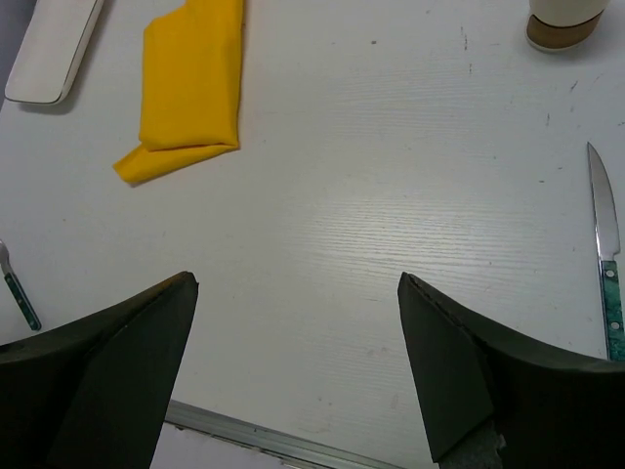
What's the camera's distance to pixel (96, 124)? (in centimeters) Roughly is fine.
62 cm

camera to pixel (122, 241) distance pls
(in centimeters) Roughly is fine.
55 cm

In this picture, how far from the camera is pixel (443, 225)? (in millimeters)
405 mm

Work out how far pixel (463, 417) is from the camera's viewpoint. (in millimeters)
89 mm

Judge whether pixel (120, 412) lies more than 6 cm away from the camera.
yes

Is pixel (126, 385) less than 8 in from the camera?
yes

